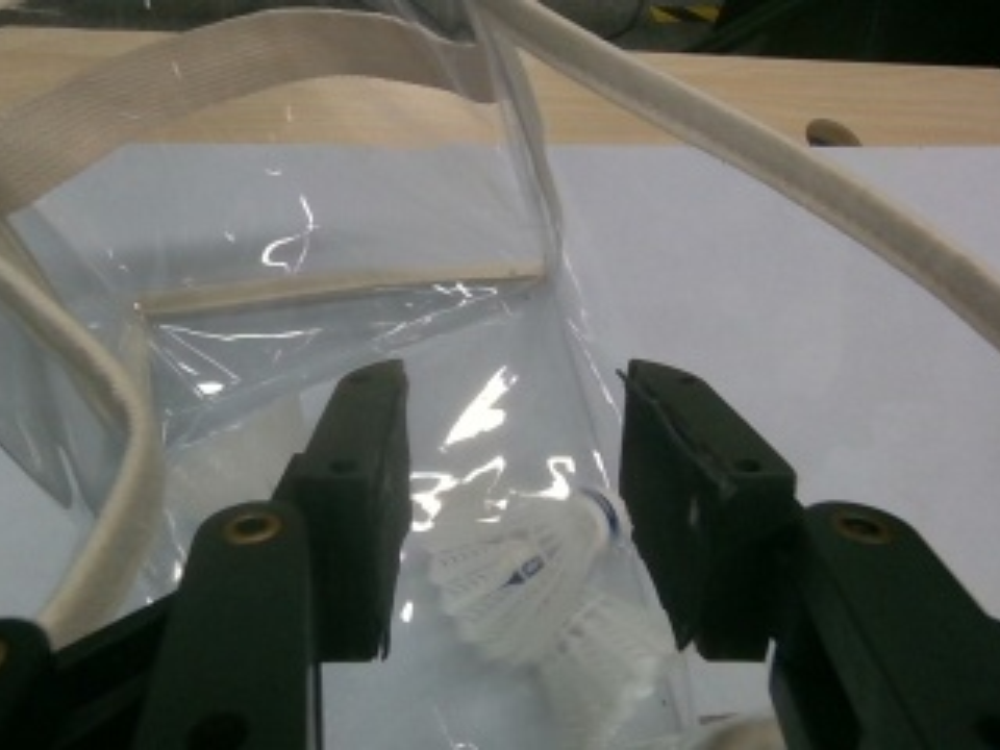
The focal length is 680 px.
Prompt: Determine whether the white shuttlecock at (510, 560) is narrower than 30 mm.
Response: no

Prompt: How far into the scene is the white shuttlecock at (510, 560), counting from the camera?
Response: 288 mm

